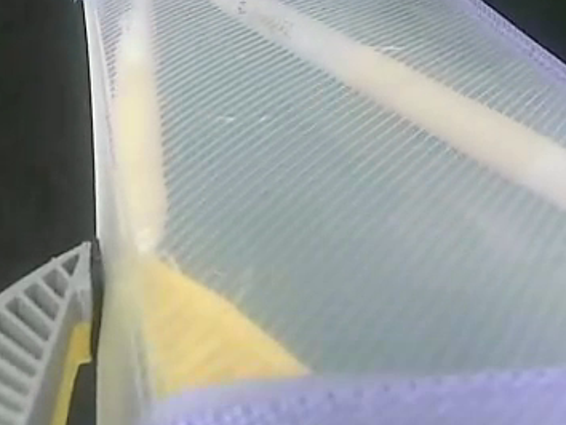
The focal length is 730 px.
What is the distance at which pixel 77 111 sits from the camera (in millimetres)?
247

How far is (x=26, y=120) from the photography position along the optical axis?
0.244m

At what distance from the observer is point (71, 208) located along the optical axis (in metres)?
0.254

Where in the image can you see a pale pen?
(411, 98)

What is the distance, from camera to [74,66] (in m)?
0.243

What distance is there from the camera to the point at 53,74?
0.243 meters

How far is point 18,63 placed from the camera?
0.786ft

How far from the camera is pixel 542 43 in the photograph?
27.9 centimetres

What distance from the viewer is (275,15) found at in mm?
244

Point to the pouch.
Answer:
(371,194)
